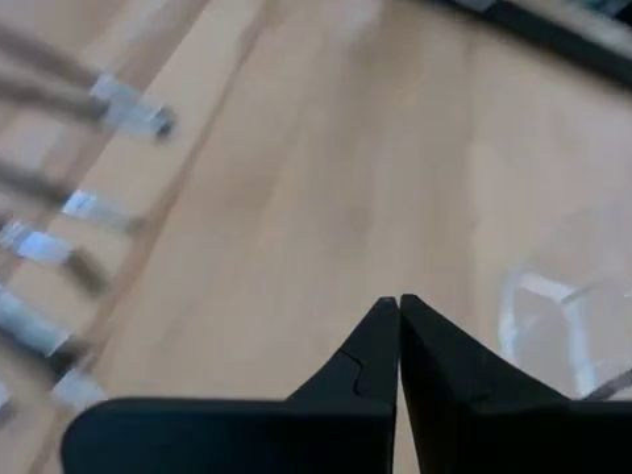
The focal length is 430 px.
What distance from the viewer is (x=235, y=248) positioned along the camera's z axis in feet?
0.745

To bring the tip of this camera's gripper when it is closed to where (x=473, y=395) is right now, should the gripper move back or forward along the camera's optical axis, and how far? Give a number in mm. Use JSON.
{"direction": "back", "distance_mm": 50}

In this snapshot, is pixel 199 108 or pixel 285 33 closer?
pixel 199 108

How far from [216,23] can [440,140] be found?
0.614ft

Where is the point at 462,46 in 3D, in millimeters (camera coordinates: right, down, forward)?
(146, -188, 409)

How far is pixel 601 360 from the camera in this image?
25.6 cm

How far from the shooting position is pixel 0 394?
0.553 ft

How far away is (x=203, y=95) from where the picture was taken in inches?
10.91

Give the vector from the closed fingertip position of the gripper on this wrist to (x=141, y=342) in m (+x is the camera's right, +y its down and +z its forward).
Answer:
(-0.095, 0.027, 0.083)

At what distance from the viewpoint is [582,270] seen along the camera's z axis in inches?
11.59

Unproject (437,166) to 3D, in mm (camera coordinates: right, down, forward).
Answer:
(90, -52, 306)

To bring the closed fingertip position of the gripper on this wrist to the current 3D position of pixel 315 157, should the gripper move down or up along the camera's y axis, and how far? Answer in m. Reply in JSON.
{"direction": "up", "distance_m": 0.070}

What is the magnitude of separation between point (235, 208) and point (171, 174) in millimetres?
39

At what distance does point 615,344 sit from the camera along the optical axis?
0.266m

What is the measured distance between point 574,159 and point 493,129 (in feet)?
0.286

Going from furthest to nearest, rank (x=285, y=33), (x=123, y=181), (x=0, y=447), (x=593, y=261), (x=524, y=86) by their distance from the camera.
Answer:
1. (x=524, y=86)
2. (x=285, y=33)
3. (x=593, y=261)
4. (x=123, y=181)
5. (x=0, y=447)

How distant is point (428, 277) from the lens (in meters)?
0.253

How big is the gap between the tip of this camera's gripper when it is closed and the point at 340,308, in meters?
0.120

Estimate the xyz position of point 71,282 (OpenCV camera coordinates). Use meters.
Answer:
(-0.107, 0.020, 0.197)

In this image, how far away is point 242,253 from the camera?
0.227 metres

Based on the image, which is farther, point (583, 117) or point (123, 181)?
point (583, 117)

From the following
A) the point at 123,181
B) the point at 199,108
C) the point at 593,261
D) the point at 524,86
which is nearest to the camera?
the point at 123,181

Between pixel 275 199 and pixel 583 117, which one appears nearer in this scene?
pixel 275 199

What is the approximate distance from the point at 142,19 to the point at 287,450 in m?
0.329

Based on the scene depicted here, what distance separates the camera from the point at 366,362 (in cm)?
6.8

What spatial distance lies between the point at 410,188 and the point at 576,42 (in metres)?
0.358

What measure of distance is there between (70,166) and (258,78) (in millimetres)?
135
